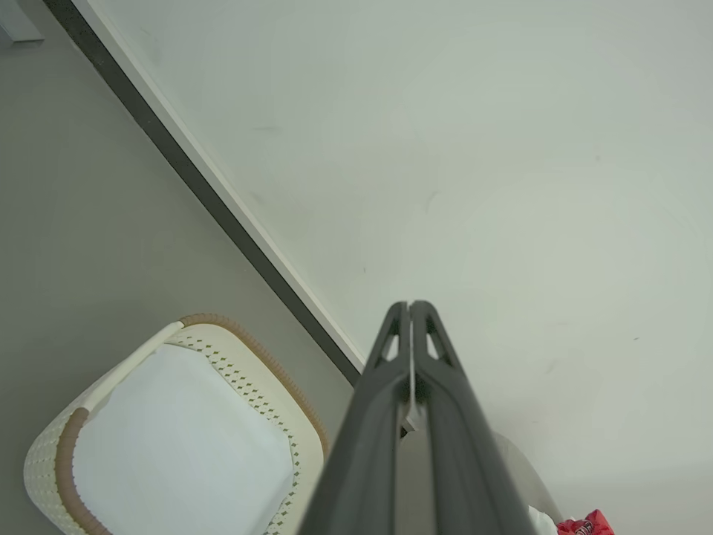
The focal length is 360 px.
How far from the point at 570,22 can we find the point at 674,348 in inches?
22.76

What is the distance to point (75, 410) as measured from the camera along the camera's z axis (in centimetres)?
29.9

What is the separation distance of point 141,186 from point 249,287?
23.7 cm

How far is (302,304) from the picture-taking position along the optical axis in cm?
75.4

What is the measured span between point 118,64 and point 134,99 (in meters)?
0.05

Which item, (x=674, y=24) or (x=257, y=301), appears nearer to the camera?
(x=674, y=24)

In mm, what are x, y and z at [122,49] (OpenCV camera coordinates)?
(-342, -320, 572)

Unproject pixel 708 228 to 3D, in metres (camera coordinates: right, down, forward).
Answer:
(0.525, -0.061, 0.472)

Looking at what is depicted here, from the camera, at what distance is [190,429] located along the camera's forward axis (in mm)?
451

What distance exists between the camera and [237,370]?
0.50 meters

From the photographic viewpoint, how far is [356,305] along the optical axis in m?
0.73

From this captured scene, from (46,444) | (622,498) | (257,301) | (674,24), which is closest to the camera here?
(46,444)

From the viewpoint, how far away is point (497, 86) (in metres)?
0.47

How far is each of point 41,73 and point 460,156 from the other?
1.937ft

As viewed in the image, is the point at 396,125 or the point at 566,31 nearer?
the point at 566,31

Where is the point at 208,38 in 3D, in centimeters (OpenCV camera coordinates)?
(-20.7, -32.2, 54.2)

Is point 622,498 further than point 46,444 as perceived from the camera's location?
Yes

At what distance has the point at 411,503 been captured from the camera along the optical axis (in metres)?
0.60

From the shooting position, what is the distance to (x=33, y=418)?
392 mm

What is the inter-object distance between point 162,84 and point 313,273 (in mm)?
382

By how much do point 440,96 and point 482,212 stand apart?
182 millimetres

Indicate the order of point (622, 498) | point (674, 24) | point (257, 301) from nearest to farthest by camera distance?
point (674, 24), point (257, 301), point (622, 498)

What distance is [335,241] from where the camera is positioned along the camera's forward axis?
2.173ft
